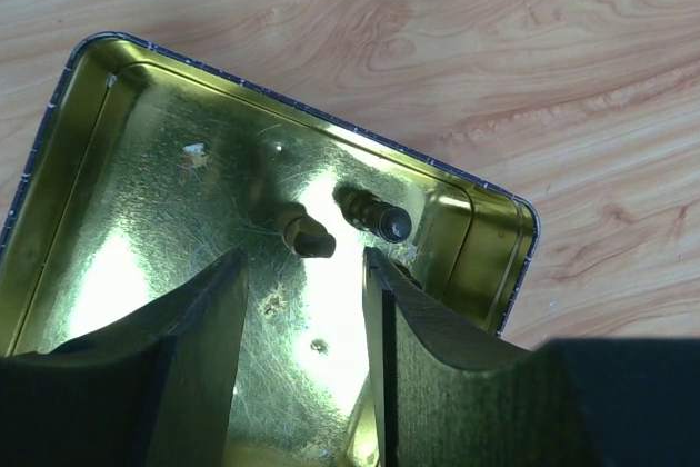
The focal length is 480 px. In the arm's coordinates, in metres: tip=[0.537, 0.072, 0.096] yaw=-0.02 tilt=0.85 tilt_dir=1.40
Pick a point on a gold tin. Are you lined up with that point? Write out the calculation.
Gold tin: pixel (176, 152)
Spot straight below the gripper: (295, 249)
Gap right in the image ≈ -0.047 m
Gap up in the image ≈ 0.036 m
Image right, in the arm's axes = (cos(yaw), sin(yaw)) = (cos(-0.02), sin(-0.02)) = (1.000, -0.020)
Image up, in the arm's axes = (-sin(yaw), cos(yaw)) = (0.020, 1.000)
Move = gap right * image right + gap up * image up = -0.047 * (1.000, -0.020) + 0.036 * (0.020, 1.000) = (-0.046, 0.037) m
Target = tip + move = (0.537, 0.072) + (-0.046, 0.037) = (0.491, 0.109) m
Length of the move = sqrt((-0.046)^2 + 0.037^2) = 0.059 m
Lined up (within 0.02 m)? 0.059 >= 0.02, so no
